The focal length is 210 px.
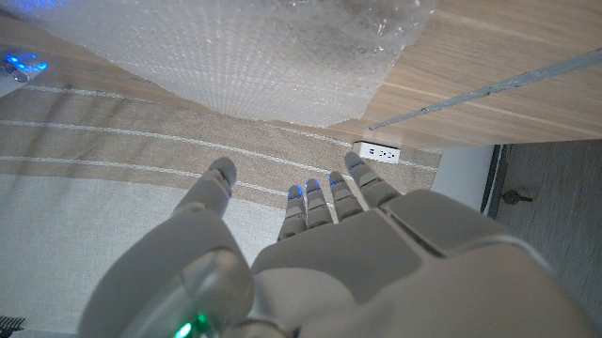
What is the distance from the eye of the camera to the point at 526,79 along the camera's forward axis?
17.4 cm

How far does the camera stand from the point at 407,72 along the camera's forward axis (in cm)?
20.1

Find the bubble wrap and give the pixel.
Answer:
(283,56)

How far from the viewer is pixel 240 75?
290mm

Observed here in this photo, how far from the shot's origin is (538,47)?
0.137m

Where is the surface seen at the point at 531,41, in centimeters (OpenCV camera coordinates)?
(15.0, -7.8, 13.3)

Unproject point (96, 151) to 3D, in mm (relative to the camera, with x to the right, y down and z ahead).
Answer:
(-669, -71, 699)

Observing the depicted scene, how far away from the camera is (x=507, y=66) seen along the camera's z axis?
0.531 ft

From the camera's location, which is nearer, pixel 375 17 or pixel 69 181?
pixel 375 17

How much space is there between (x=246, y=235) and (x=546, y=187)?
1.732 m

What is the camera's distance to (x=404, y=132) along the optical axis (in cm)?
45.2

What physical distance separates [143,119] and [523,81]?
885 mm

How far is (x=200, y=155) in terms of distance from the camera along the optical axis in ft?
2.388

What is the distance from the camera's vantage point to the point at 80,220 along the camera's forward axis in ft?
2.349

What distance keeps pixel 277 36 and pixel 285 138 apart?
1.863 ft

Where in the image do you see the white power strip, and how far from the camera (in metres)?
(381,151), 0.697 metres

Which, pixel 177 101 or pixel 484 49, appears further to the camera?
pixel 177 101

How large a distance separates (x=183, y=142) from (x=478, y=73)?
76.6 cm

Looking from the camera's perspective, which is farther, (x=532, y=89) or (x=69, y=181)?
(x=69, y=181)
